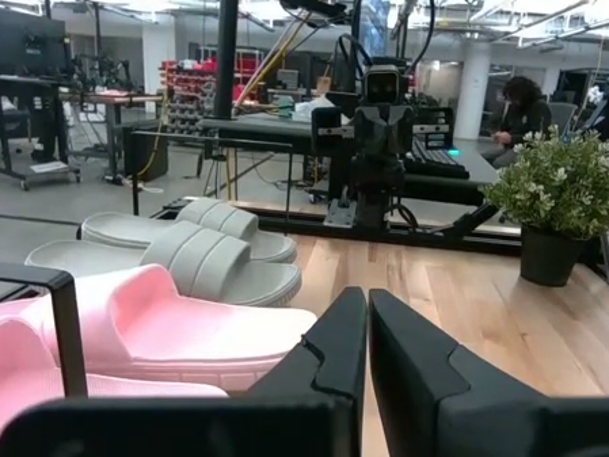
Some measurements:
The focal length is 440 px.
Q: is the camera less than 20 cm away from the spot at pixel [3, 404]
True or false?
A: false
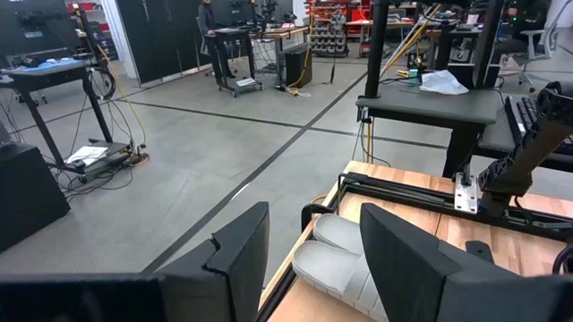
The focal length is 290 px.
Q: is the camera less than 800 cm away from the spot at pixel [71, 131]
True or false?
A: true
